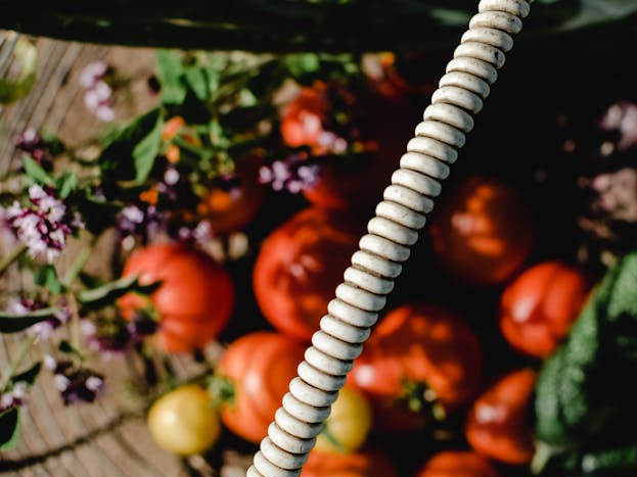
Q1. How wide is the yellow tomato @ 184,420, for grasping purposes?
A1. 4.0 centimeters

Q2. Which is closer to the camera if you compare the ripe red tomato @ 303,269 and the basket handle wrapping?
A2. the basket handle wrapping

Q3. How far is it from the basket handle wrapping @ 387,243 over to the yellow tomato @ 184,420?
A3. 28.0 centimeters

